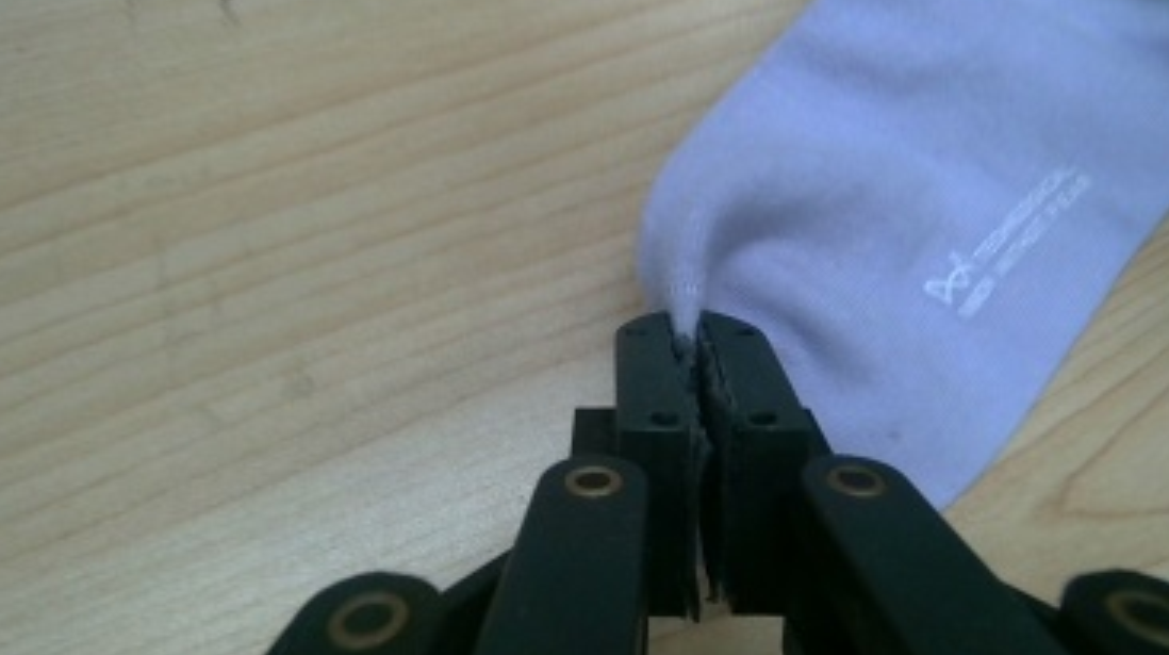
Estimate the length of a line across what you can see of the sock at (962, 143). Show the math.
Physical span ≈ 8.1 cm
Endpoints: (803, 19), (1120, 267)
Apparent span = √((1120 − 803)² + (267 − 19)²) = 402 px
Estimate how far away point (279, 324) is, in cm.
13.0
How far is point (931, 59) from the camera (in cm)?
14.3
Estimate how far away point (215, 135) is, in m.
0.147
